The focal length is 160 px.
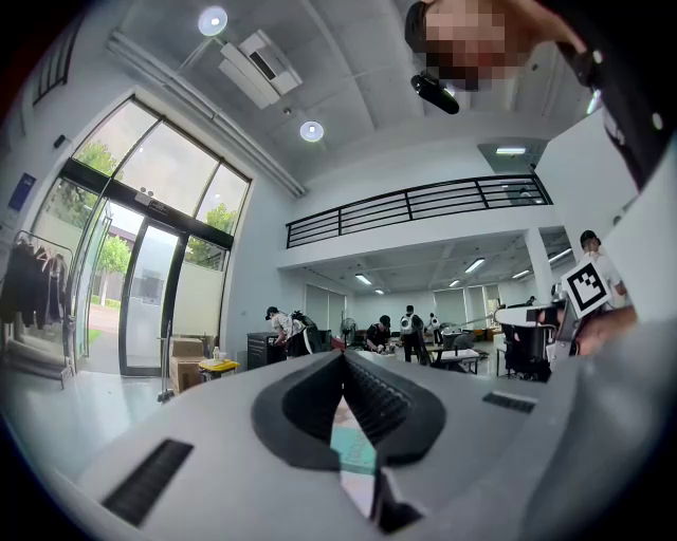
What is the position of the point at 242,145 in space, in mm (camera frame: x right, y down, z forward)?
(-2173, -2858, 2747)

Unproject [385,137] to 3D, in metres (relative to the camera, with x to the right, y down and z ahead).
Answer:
(1.288, -3.658, 3.546)

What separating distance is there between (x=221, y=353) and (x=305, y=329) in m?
1.12

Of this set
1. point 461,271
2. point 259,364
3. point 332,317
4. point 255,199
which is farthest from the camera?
point 332,317

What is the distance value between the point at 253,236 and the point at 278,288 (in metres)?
1.38

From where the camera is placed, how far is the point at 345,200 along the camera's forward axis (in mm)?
3664

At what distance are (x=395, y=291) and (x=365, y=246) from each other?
3.60 m

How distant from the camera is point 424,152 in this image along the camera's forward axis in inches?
119.87

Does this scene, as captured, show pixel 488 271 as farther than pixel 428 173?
Yes

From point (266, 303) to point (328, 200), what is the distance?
2.95 m

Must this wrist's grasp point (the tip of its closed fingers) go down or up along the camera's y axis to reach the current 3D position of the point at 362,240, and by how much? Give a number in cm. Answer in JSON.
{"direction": "up", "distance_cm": 63.1}

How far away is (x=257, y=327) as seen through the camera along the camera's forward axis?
304.9cm

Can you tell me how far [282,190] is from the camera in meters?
4.25

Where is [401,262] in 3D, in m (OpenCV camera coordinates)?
(1.634, -0.214, 3.991)

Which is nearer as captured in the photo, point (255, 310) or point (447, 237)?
point (447, 237)

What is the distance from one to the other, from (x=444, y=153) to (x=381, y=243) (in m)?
2.83

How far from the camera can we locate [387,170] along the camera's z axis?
3.37 m

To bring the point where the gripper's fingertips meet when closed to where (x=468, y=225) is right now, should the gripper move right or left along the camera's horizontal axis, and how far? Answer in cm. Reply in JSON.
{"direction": "right", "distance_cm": 217.1}

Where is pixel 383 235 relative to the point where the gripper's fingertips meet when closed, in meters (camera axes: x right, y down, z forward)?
(0.810, -0.706, 2.707)

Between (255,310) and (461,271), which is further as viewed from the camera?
(461,271)

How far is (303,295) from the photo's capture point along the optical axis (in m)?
4.56

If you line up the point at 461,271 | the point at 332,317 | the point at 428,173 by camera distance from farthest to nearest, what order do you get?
the point at 332,317
the point at 461,271
the point at 428,173

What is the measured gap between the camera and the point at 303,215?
4.17m

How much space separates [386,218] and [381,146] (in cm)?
230.7

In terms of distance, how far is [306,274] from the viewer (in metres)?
4.78

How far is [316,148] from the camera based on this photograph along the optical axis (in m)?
3.99

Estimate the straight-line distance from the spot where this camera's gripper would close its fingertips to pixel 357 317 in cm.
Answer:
641.8
